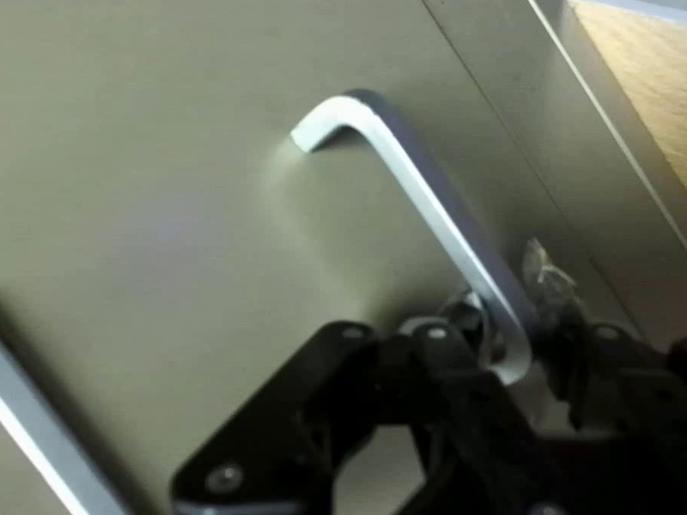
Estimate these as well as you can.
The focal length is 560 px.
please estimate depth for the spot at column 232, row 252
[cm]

The depth is 16.5 centimetres.

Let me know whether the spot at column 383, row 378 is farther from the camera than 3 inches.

Yes.

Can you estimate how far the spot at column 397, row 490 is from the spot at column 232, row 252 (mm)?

That's roughly 80 millimetres.

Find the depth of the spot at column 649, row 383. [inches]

3.8 inches or so.

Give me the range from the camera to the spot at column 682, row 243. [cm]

Maybe 30.0 centimetres.

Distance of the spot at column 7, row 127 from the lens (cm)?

Around 14.8 centimetres.

